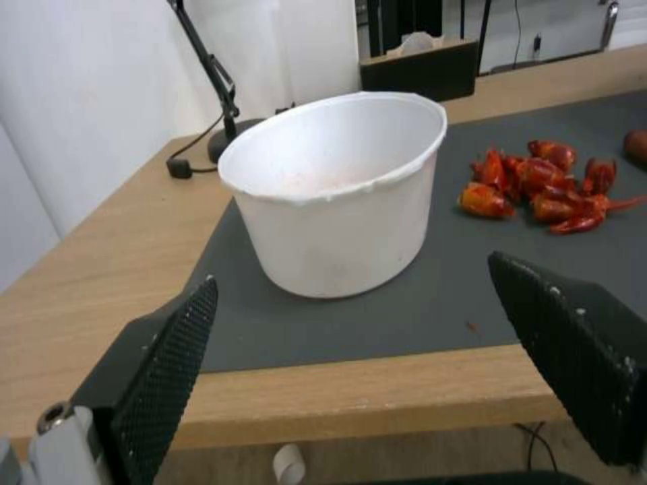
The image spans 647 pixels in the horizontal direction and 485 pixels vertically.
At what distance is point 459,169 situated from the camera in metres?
0.460

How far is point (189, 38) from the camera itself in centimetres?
67.3

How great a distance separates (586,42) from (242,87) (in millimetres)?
2467

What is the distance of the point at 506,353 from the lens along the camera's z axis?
0.822ft

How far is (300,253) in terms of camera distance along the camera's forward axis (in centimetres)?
27.8

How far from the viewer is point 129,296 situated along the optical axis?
0.358m

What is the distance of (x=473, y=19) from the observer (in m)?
2.134

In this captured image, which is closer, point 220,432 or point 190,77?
point 220,432

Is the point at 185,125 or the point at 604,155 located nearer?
the point at 604,155

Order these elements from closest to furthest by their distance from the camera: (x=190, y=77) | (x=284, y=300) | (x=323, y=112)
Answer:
1. (x=284, y=300)
2. (x=323, y=112)
3. (x=190, y=77)

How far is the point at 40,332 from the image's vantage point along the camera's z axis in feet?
1.118

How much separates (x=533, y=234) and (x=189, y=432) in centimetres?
35.0

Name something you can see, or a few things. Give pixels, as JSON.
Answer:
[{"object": "white container", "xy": [336, 195]}]

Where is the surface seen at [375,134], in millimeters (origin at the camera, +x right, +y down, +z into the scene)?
(65, -104, 414)

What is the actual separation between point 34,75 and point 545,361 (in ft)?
3.417

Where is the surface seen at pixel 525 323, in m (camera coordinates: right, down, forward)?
(0.057, 0.017, 0.094)

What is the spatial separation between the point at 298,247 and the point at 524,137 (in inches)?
16.50

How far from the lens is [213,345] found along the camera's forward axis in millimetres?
293
